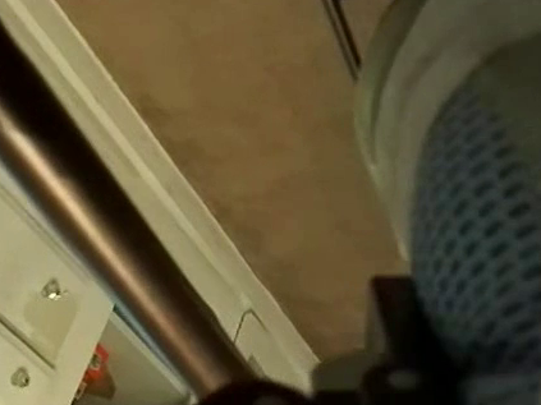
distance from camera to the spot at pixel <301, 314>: 106 in
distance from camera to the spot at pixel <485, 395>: 5 in
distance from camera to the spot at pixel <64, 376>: 74 in
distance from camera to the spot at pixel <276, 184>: 87 in
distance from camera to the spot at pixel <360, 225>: 89 in
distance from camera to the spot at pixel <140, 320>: 7 in
